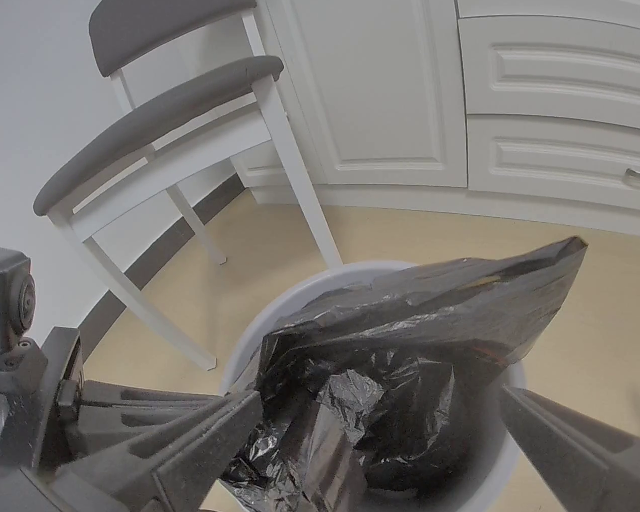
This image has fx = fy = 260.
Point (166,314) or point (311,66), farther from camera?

point (166,314)

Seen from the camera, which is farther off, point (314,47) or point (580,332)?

point (314,47)

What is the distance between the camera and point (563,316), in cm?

31.9 centimetres

